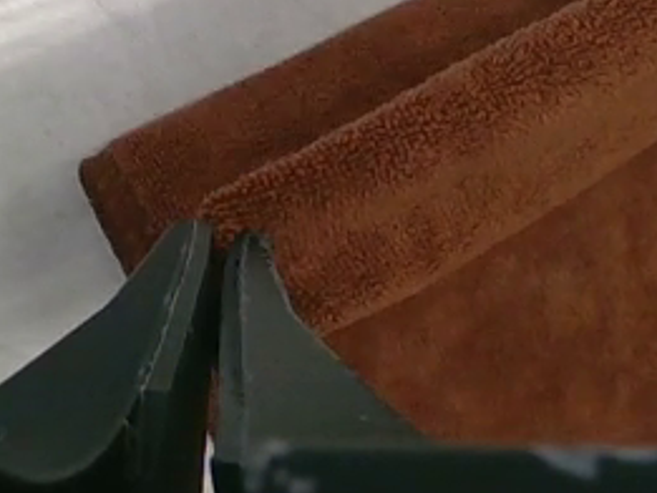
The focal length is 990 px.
For this image, determine the depth of the surface at x=487, y=421.
[a] 25.3 cm
[b] 2.6 cm
[c] 11.8 cm
[d] 5.6 cm
Answer:
[a]
For this image, determine the depth of the surface at x=570, y=159.
[a] 10.2 cm
[b] 38.1 cm
[c] 5.3 cm
[d] 19.8 cm
Answer:
[d]
For this image, determine the depth of the surface at x=361, y=23.
[a] 44.1 cm
[b] 82.4 cm
[c] 23.5 cm
[d] 154.2 cm
Answer:
[c]
